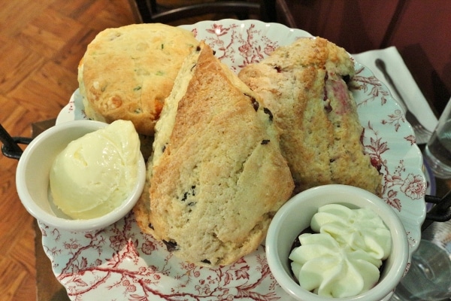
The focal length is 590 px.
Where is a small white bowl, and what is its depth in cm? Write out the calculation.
Position in the image: (40, 177)
Endpoints: (25, 150), (118, 220)
Size in pixels = √((118 − 25)² + (220 − 150)²) = 116 px
Physical size ≈ 6.3 cm
Distance from the camera = focal length × physical size / size in pixels = 590 × 6.3 / 116 = 32.0 cm
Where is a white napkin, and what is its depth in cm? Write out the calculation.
Position in the image: (400, 82)
Endpoints: (372, 50), (436, 124)
Size in pixels = √((436 − 372)² + (124 − 50)²) = 98 px
Physical size ≈ 7.2 cm
Distance from the camera = focal length × physical size / size in pixels = 590 × 7.2 / 98 = 43.3 cm
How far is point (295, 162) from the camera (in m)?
0.316
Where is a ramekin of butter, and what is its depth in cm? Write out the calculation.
Position in the image: (82, 174)
Endpoints: (17, 193), (142, 156)
Size in pixels = √((142 − 17)² + (193 − 156)²) = 130 px
Physical size ≈ 7.0 cm
Distance from the camera = focal length × physical size / size in pixels = 590 × 7.0 / 130 = 31.8 cm
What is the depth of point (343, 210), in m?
0.303
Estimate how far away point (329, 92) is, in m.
0.327
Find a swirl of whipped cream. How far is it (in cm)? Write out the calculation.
Position in the image: (341, 251)
Endpoints: (301, 285), (381, 219)
Size in pixels = √((381 − 301)² + (285 − 219)²) = 104 px
Physical size ≈ 5.1 cm
Distance from the camera = focal length × physical size / size in pixels = 590 × 5.1 / 104 = 28.9 cm
